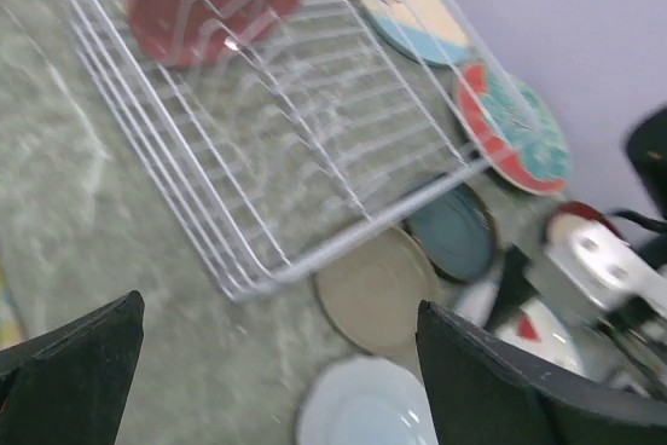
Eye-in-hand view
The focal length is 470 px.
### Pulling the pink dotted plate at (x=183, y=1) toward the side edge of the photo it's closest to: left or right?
left

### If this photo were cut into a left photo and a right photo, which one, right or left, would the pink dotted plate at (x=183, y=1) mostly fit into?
left

